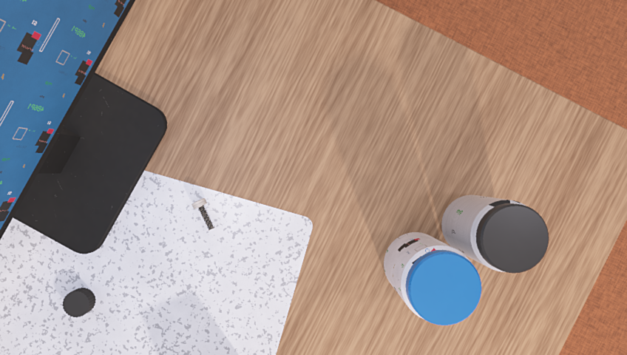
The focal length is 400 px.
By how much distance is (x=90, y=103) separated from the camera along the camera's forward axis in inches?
20.81

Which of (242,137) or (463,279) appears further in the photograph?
(242,137)

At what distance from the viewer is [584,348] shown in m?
1.204

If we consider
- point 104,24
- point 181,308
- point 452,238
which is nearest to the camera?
point 104,24

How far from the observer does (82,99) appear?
528 mm

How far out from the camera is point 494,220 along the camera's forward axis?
16.93 inches

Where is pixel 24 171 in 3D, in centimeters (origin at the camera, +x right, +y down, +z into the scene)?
(-31.8, -0.6, 44.3)

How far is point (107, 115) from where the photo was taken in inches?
20.84

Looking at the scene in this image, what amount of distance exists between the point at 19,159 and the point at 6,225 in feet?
0.314

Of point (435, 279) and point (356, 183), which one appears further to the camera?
point (356, 183)

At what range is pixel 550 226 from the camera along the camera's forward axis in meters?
0.554

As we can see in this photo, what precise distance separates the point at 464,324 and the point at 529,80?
1.134 feet

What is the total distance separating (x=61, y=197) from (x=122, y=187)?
8.0 cm

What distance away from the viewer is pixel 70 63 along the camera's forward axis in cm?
42.0

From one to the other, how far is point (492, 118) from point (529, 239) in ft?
0.624

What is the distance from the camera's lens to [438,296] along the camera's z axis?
427 mm

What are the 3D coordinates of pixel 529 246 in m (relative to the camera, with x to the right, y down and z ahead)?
(0.231, 0.074, 0.431)
